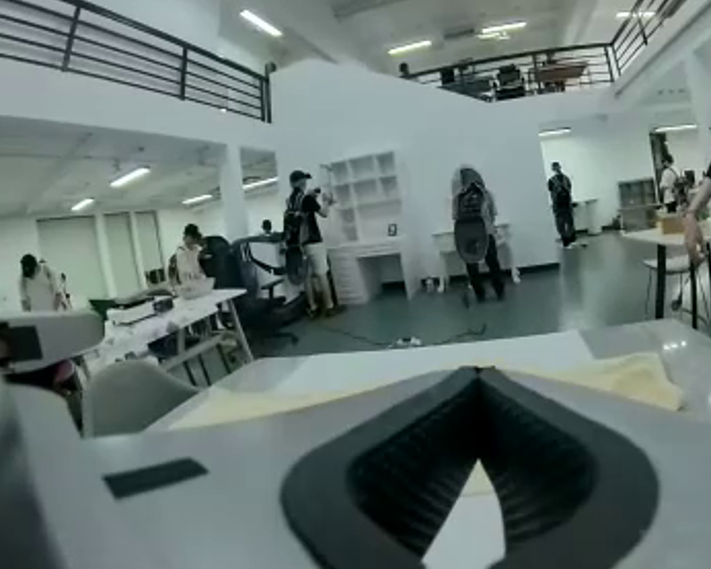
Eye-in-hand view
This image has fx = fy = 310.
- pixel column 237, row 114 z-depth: 4.23m.
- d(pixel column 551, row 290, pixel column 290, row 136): 4.28m.
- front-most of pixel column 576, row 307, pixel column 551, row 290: Pixel column 576, row 307.
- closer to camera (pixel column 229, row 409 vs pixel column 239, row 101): Pixel column 229, row 409.
